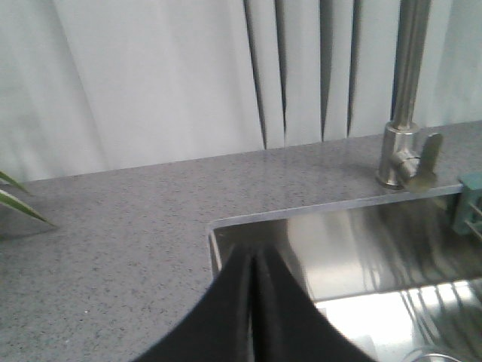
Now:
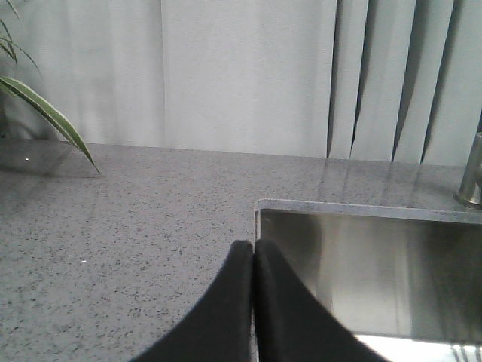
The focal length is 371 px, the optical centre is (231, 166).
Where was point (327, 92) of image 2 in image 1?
[254, 93]
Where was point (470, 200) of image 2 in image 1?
[387, 182]
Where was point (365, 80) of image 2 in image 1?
[288, 75]
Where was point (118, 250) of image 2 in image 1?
[94, 320]
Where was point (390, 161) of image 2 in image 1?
[321, 140]
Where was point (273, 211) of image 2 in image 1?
[225, 227]
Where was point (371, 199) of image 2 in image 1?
[306, 196]
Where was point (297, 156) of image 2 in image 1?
[238, 153]
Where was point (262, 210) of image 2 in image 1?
[215, 230]
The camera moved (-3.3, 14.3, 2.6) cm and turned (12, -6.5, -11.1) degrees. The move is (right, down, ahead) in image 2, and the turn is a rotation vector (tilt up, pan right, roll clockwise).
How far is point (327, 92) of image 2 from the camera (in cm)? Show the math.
Match in image 1: (254, 93)
Lens distortion: small
Without the rotation = (254, 93) rotated by (-12, 6.5, 11.1) degrees = (302, 181)
Parallax in y = 181 - 92 = 89 px
Pixels from centre = 181 - 166 = 15 px
Depth = (focal length × move down - pixels from centre × move ahead) / parallax = (371 × 14.3 - 15 × 2.6) / 89 = (5305.3 - 39) / 89 = 5266.3 / 89 = 59.2 cm
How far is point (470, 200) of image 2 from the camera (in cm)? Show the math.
Match in image 1: (387, 182)
Lens distortion: small
Without the rotation = (387, 182) rotated by (-12, 6.5, 11.1) degrees = (432, 302)
Parallax in y = 302 - 200 = 102 px
Pixels from centre = 302 - 166 = 136 px
Depth = (focal length × move down - pixels from centre × move ahead) / parallax = (371 × 14.3 - 136 × 2.6) / 102 = (5305.3 - 353.6) / 102 = 4951.7 / 102 = 48.5 cm
